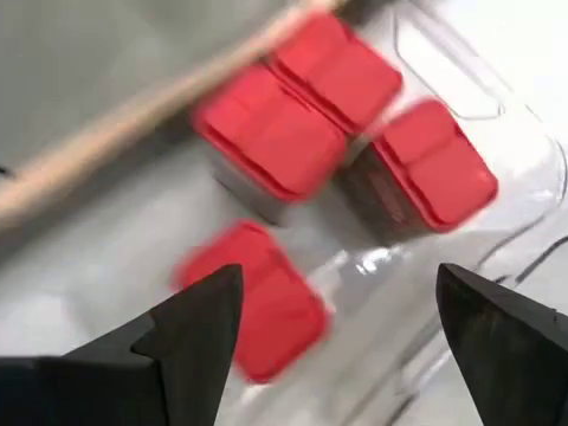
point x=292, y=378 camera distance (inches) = 10
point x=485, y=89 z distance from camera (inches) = 12
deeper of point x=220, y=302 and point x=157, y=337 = point x=220, y=302
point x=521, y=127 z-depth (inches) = 12
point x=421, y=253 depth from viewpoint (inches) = 11
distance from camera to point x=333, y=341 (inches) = 10
